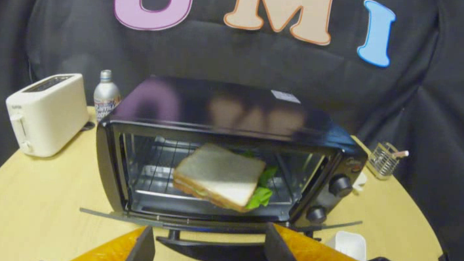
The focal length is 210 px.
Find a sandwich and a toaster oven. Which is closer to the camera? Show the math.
Sandwich: at (217, 175), depth ≈ 26.7 cm
Toaster oven: at (179, 113), depth ≈ 22.9 cm
Comparison: 22.9 < 26.7
Closer: toaster oven
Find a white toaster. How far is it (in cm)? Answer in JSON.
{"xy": [46, 106], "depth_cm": 33.4}
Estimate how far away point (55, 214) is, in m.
0.262
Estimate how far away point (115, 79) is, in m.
0.650
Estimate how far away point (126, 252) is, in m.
0.100
